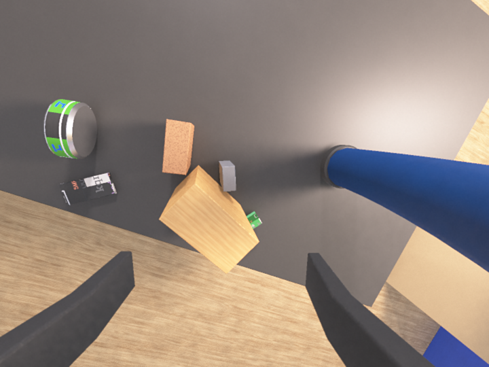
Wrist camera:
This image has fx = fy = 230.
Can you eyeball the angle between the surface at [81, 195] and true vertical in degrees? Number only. 90
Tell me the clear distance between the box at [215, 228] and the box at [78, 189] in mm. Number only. 103
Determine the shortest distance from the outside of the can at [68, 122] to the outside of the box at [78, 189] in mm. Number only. 40
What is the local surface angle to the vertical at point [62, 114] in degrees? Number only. 60
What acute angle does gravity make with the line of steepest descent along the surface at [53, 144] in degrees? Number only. 60
